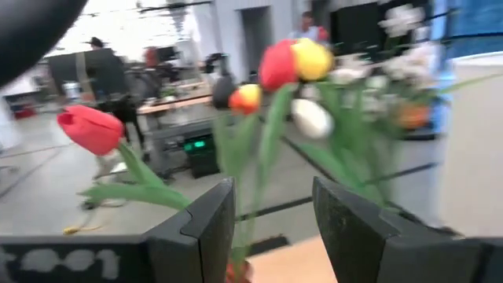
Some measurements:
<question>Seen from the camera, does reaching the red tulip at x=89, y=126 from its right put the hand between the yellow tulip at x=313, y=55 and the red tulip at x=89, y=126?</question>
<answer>yes</answer>
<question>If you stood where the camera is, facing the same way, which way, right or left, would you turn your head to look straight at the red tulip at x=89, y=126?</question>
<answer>left</answer>
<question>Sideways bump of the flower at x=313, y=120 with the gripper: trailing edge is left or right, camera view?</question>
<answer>left</answer>
